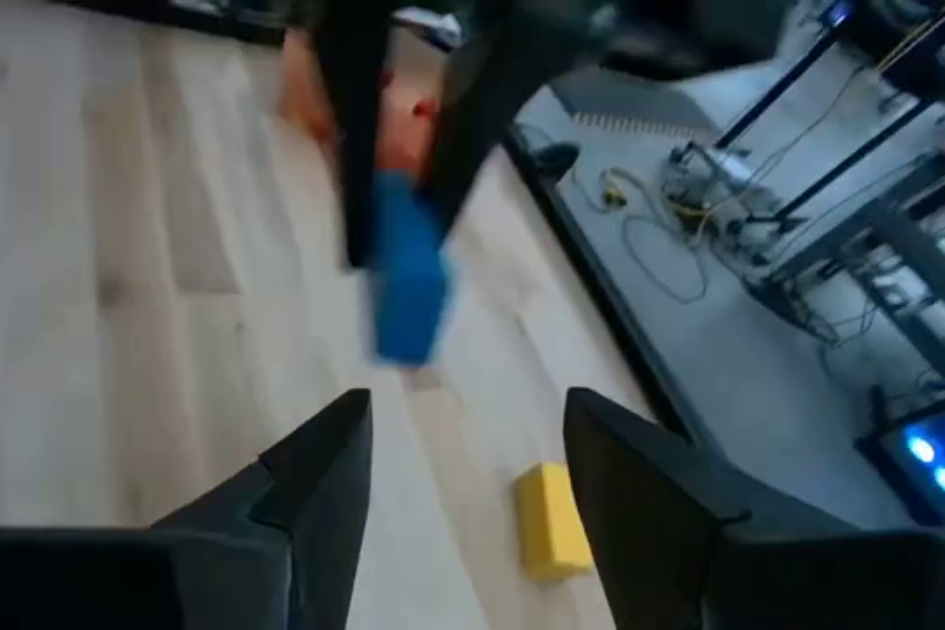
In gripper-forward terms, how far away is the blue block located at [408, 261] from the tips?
25 mm
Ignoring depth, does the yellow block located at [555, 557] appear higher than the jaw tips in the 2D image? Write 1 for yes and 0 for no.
0
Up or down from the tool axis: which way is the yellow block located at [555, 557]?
down
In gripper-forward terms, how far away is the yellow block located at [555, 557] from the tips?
158 mm
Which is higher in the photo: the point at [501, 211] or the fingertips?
the point at [501, 211]
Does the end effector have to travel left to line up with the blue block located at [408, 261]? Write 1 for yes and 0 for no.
1
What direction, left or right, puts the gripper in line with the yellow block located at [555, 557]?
right
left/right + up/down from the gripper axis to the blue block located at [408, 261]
12 mm to the left / 24 mm up
